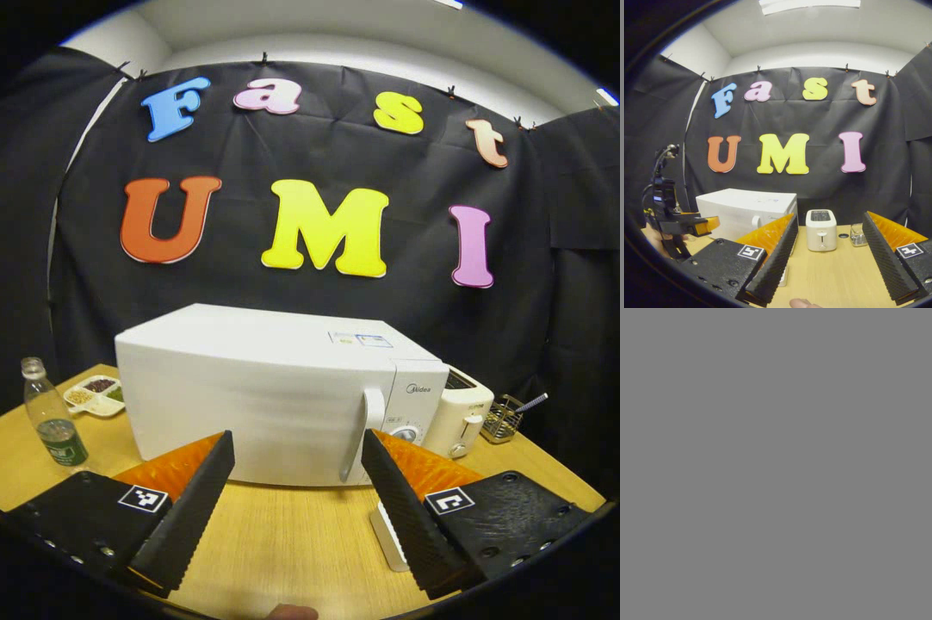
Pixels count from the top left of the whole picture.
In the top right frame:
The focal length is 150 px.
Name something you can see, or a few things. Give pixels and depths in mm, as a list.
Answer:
- toaster (821, 228): 456 mm
- microwave (746, 209): 479 mm

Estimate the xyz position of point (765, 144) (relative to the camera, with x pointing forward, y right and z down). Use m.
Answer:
(1.021, -0.091, -0.075)

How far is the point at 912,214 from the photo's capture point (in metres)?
0.54

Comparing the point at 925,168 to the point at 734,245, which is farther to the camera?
the point at 925,168

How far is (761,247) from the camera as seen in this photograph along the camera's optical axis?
0.08 meters

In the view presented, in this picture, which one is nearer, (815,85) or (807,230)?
(807,230)

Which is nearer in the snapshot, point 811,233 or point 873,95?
point 811,233

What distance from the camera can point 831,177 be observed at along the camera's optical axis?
0.86 metres

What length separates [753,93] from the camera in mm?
1115

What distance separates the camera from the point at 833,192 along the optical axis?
0.84 meters

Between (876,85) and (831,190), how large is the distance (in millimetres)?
1037

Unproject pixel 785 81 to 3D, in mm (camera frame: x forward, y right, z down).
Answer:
(1080, 16, -702)

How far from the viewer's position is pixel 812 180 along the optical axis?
0.89m

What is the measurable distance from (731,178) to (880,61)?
194.8cm

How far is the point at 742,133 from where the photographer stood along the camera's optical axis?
1.06 m

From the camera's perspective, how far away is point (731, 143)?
1075 mm

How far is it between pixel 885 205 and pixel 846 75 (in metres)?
1.24

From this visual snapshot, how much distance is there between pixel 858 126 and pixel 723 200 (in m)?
0.96
